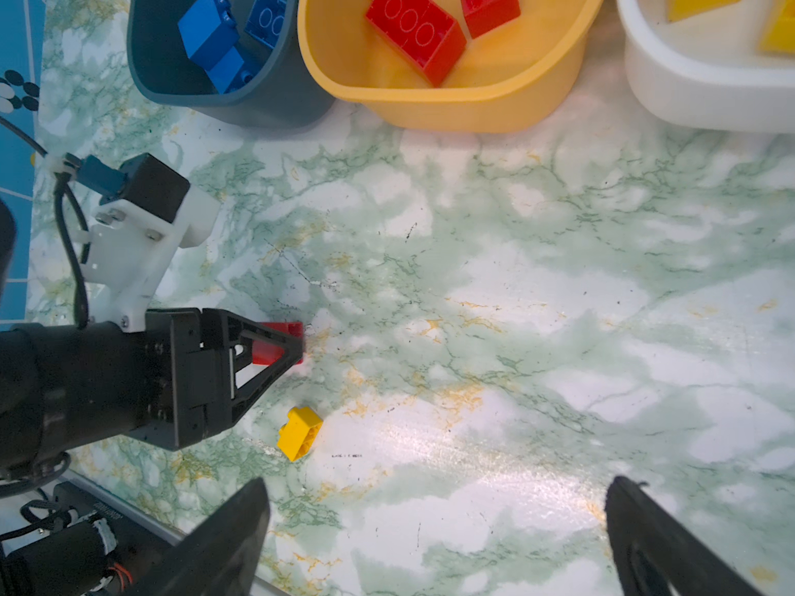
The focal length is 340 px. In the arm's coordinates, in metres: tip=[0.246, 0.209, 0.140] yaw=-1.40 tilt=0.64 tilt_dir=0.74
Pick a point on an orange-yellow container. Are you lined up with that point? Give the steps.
Orange-yellow container: at (509, 82)
Where the gripper would land, going straight down: (508, 399)
Gap right in the image ≈ 0.013 m
Gap up in the image ≈ 0.143 m
Image right, in the arm's axes = (cos(yaw), sin(yaw)) = (cos(-1.40), sin(-1.40)) = (0.170, -0.985)
Image up, in the arm's axes = (-sin(yaw), cos(yaw)) = (0.985, 0.170)
Move = gap right × image right + gap up × image up = 0.013 × (0.170, -0.985) + 0.143 × (0.985, 0.170) = (0.143, 0.012) m
New position = tip + move = (0.246, 0.209) + (0.143, 0.012) = (0.389, 0.221) m
Length of the move = √(0.143² + 0.012²) = 0.144 m
Lined up (within 0.02 m)? 0.144 ≥ 0.02, so no
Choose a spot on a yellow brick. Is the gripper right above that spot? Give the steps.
Yellow brick: at (296, 435)
Where the gripper would land, going straight down: (508, 399)
Gap right in the image ≈ -0.157 m
Gap up in the image ≈ -0.035 m
Image right, in the arm's axes = (cos(yaw), sin(yaw)) = (cos(-1.40), sin(-1.40)) = (0.170, -0.985)
Image up, in the arm's axes = (-sin(yaw), cos(yaw)) = (0.985, 0.170)
Move = gap right × image right + gap up × image up = -0.157 × (0.170, -0.985) + (-0.035) × (0.985, 0.170) = (-0.061, 0.149) m
New position = tip + move = (0.246, 0.209) + (-0.061, 0.149) = (0.185, 0.358) m
Length of the move = √((-0.061)² + 0.149²) = 0.161 m
Lined up (within 0.02 m)? 0.161 ≥ 0.02, so no
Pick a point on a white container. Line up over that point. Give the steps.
White container: at (701, 78)
Where the gripper would land, going straight down: (508, 399)
Gap right in the image ≈ 0.083 m
Gap up in the image ≈ 0.128 m
Image right, in the arm's axes = (cos(yaw), sin(yaw)) = (cos(-1.40), sin(-1.40)) = (0.170, -0.985)
Image up, in the arm's axes = (-sin(yaw), cos(yaw)) = (0.985, 0.170)
Move = gap right × image right + gap up × image up = 0.083 × (0.170, -0.985) + 0.128 × (0.985, 0.170) = (0.140, -0.060) m
New position = tip + move = (0.246, 0.209) + (0.140, -0.060) = (0.386, 0.149) m
Length of the move = √(0.140² + (-0.060)²) = 0.152 m
Lined up before moving (within 0.02 m)? 0.152 ≥ 0.02, so no
